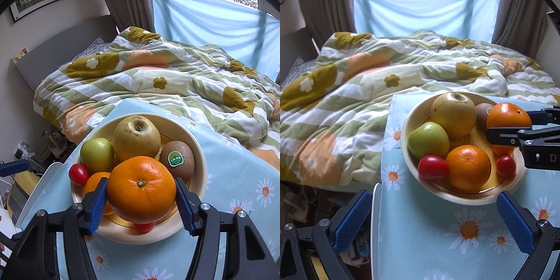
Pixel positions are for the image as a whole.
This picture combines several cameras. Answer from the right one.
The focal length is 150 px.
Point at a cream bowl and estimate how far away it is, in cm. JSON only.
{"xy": [411, 167], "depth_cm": 18.2}
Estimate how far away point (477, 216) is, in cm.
18.6
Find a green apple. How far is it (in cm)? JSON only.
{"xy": [428, 143], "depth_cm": 18.1}
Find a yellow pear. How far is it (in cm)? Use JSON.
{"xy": [452, 116], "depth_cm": 20.0}
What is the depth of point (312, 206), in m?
0.602
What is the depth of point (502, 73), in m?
0.673
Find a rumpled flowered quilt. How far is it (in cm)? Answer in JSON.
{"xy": [362, 80], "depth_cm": 54.9}
